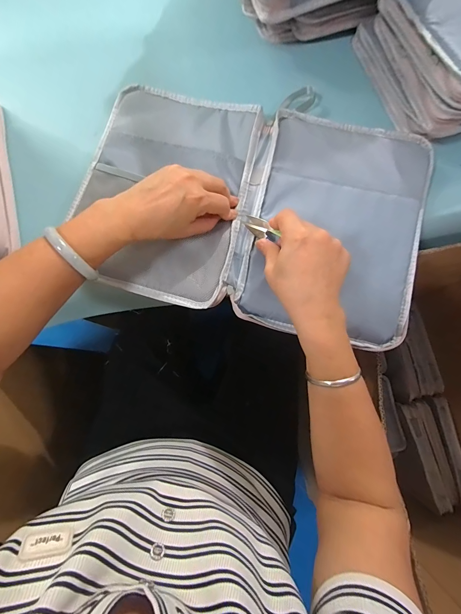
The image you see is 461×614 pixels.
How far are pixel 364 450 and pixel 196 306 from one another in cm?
23.2

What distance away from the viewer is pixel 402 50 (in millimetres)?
383

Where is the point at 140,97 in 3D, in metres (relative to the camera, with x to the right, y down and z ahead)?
(-0.128, -0.297, 0.403)

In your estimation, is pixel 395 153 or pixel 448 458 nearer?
pixel 395 153

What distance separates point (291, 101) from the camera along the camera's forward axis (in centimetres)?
41.5

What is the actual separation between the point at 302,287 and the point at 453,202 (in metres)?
0.281

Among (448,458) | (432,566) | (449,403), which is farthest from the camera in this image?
(449,403)

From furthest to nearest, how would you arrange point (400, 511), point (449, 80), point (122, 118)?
point (122, 118), point (449, 80), point (400, 511)

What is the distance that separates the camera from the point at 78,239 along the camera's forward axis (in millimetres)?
272

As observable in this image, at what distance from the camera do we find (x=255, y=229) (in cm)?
35.9

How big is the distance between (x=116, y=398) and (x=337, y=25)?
69.4 cm

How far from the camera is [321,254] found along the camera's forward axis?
0.911 feet

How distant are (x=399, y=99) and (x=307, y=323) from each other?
363 millimetres

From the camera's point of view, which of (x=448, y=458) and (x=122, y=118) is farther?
(x=448, y=458)

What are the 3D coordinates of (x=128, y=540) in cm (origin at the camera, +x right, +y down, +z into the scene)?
(-8.1, 18.5, 22.5)

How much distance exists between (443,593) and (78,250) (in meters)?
0.906

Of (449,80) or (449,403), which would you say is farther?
(449,403)

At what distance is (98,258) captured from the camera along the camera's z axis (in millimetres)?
293

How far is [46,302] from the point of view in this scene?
0.278 meters

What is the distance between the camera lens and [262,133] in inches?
14.85

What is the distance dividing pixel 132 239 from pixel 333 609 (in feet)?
1.159

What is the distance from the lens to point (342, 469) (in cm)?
28.0

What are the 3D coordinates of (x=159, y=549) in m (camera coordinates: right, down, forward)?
(-0.057, 0.197, 0.231)
